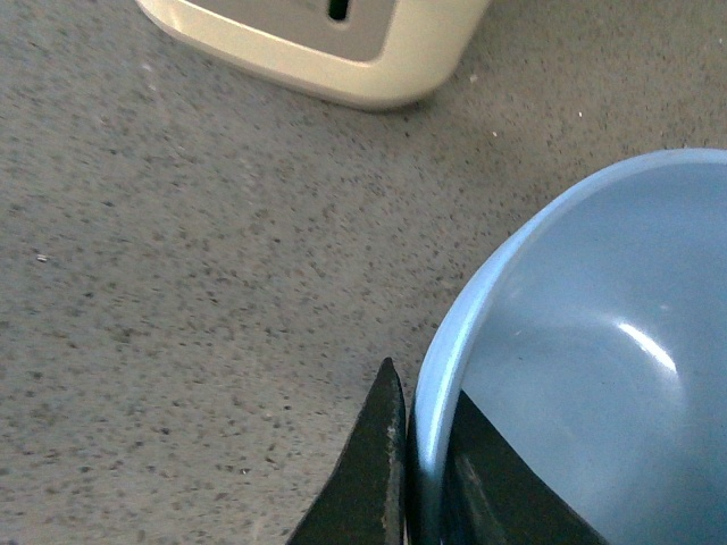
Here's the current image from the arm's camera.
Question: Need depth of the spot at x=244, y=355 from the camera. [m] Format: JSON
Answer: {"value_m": 0.176}

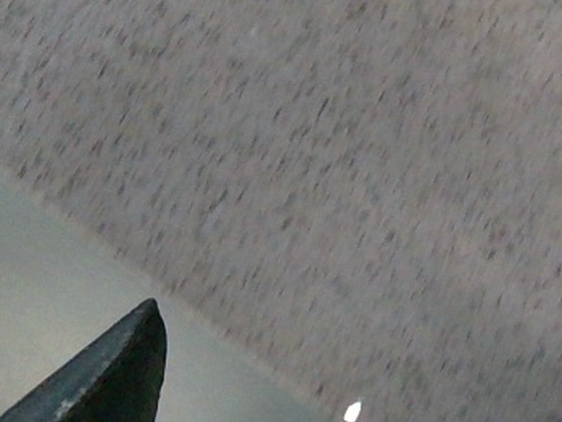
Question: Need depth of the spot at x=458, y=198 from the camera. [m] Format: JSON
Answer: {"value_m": 0.217}

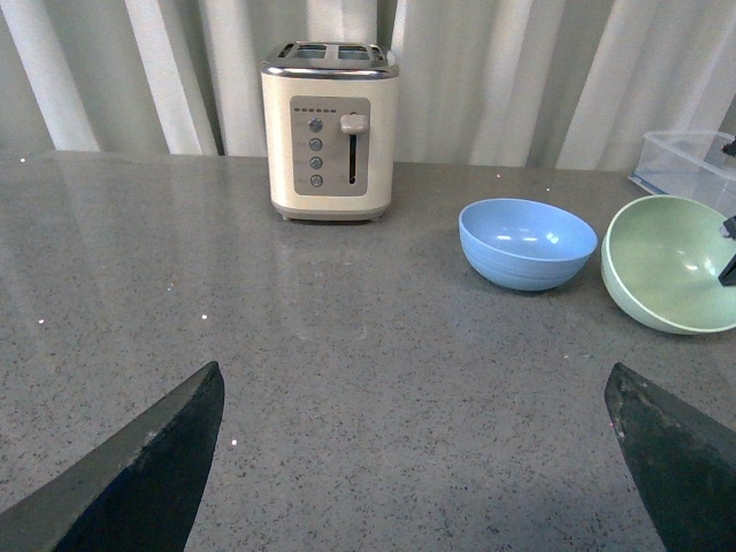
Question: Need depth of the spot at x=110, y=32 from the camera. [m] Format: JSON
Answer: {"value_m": 0.698}

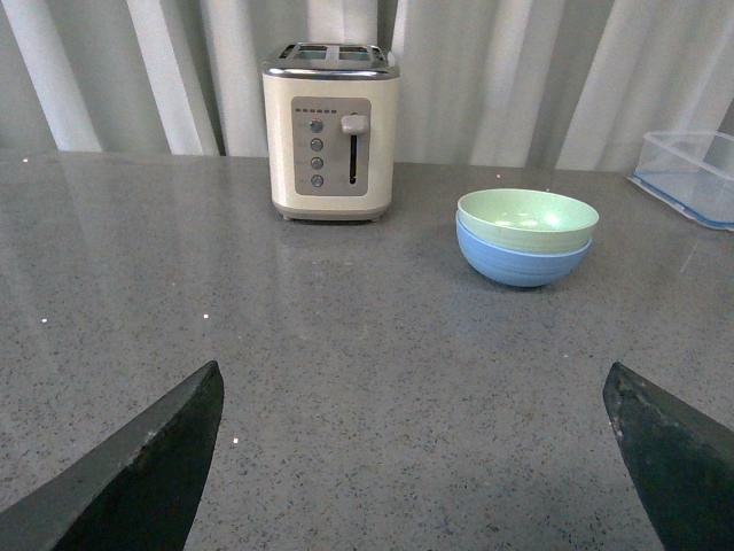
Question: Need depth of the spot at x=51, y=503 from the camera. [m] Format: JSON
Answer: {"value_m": 0.061}

